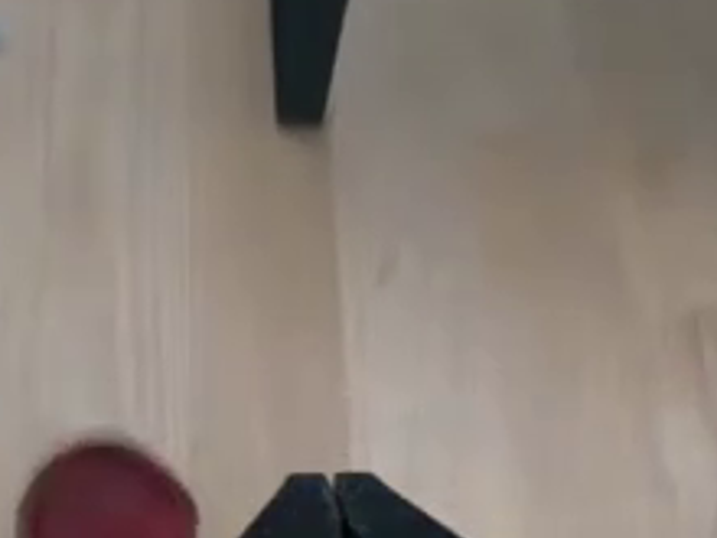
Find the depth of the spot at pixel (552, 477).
31.6 centimeters
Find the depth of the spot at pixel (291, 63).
33.9 centimeters
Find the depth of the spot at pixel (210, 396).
30.8 centimeters
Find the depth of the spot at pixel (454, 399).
32.3 centimeters
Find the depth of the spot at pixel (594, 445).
32.5 centimeters
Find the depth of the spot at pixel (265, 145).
35.7 centimeters
